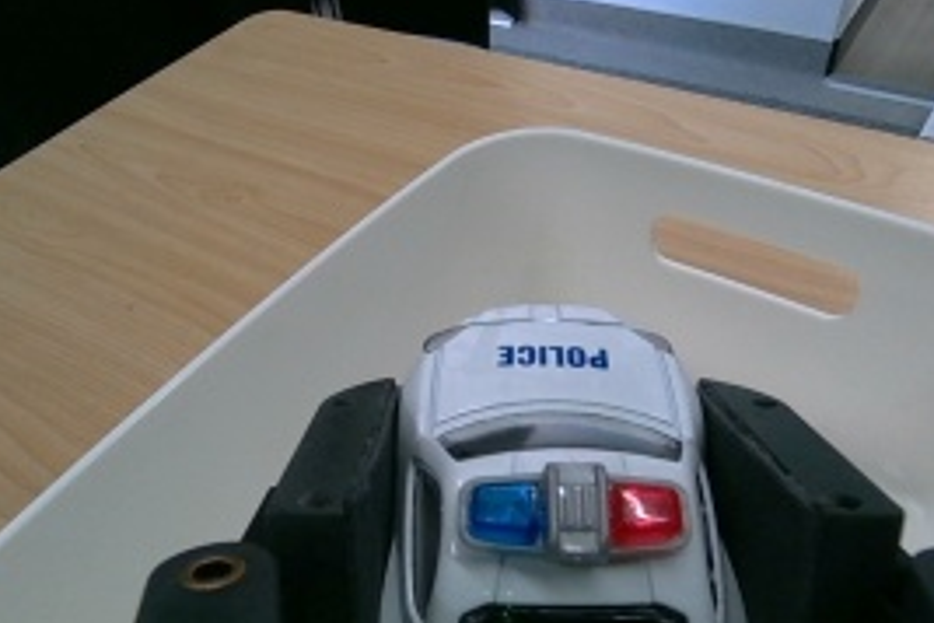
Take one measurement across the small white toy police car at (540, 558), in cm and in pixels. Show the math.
Actual size ≈ 3.6 cm
Edge pixels: (391, 562), (723, 555)
Size in pixels = √((723 − 391)² + (562 − 555)²) = 332 px
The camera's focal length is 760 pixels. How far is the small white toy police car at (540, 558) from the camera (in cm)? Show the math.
Distance = focal length × actual size / size in pixels = 760 × 3.6 / 332 = 8.2 cm
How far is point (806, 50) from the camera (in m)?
1.612
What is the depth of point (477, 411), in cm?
8.6
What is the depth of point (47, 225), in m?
0.421
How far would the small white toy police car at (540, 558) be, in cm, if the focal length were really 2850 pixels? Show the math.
Distance = focal length × actual size / size in pixels = 2850 × 3.6 / 332 = 30.9 cm
